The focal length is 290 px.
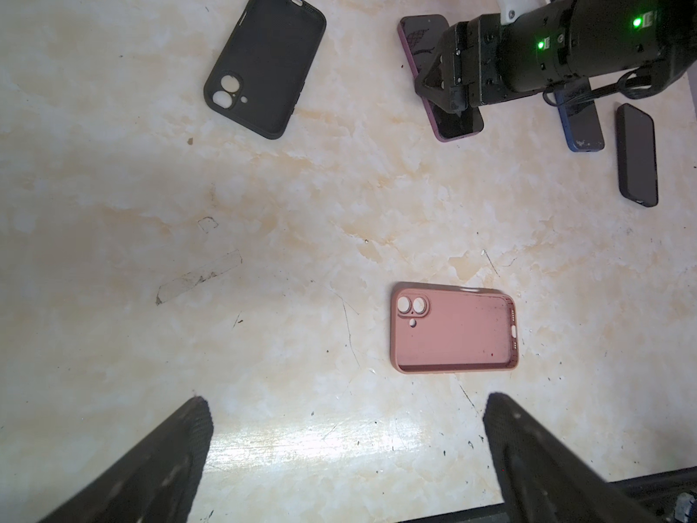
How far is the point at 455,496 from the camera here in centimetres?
28.3

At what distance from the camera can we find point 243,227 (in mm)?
251

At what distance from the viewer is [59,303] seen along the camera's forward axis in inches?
8.03

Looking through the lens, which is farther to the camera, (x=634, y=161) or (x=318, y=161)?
(x=634, y=161)

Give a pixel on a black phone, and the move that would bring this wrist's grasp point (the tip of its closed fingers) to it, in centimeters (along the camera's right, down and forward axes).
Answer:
(637,156), offset (45.2, -20.0, 35.7)

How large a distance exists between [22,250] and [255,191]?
16.3 centimetres

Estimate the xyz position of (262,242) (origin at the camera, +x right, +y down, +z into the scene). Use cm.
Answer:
(-7.5, -1.6, 25.5)

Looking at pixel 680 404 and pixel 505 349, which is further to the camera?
pixel 680 404

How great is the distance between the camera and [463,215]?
332 mm

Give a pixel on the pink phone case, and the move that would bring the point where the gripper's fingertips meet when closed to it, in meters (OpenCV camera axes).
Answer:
(452, 328), offset (0.109, 0.017, 0.209)

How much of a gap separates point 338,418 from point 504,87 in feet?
1.031

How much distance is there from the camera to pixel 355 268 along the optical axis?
28.0 cm

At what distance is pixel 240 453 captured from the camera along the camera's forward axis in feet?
0.751

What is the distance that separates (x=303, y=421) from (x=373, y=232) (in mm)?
169

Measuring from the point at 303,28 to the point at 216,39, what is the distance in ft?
0.287

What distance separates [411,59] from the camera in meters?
0.333

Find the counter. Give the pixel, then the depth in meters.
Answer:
(104, 204), 0.220 meters

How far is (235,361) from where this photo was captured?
23.6 centimetres

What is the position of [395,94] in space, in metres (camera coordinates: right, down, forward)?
(0.053, -0.177, 0.324)

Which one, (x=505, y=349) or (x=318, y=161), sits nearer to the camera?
(x=318, y=161)

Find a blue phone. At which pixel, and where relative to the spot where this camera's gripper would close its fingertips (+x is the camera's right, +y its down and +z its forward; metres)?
(581,127), offset (0.336, -0.228, 0.320)
